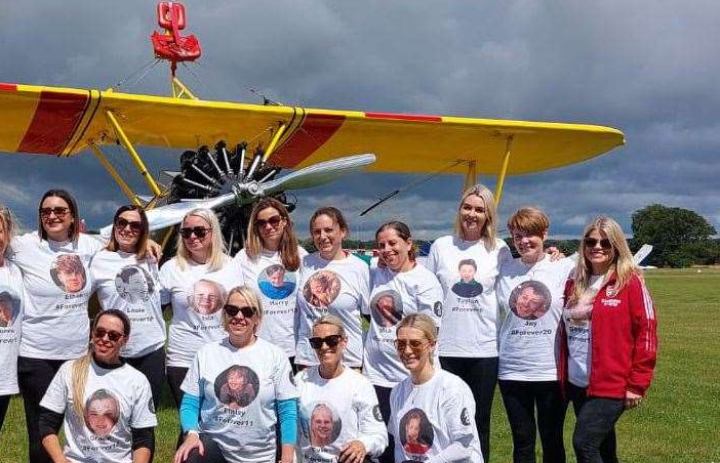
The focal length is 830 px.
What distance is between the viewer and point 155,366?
490 centimetres

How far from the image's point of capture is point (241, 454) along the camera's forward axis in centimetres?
432

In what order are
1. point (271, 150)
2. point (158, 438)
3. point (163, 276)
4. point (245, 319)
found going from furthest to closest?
point (271, 150) → point (158, 438) → point (163, 276) → point (245, 319)

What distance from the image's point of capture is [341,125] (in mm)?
11313

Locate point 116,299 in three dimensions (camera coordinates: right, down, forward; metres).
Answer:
(-1.44, 0.41, 4.81)

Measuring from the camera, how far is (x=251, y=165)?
9.57m

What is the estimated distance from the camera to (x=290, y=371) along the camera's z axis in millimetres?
4498

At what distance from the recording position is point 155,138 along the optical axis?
11.3 metres

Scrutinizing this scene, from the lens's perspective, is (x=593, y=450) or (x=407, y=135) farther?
(x=407, y=135)

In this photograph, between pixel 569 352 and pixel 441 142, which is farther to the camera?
pixel 441 142

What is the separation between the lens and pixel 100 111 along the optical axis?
961 cm

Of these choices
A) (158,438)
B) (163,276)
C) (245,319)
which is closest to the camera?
(245,319)

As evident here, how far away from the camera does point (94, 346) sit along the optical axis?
425 cm

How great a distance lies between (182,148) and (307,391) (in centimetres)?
813

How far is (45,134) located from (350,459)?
7571mm

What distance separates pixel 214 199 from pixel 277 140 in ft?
6.67

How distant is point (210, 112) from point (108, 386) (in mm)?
6609

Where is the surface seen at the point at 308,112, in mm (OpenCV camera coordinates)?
(-675, -1537, 10666)

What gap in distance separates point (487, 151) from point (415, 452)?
8.87 metres

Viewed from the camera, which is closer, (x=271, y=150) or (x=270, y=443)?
(x=270, y=443)

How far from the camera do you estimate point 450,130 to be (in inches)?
458

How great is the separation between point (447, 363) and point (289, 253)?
1.16 m

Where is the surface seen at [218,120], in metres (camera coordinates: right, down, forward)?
(-1.85, -1.46, 10.76)
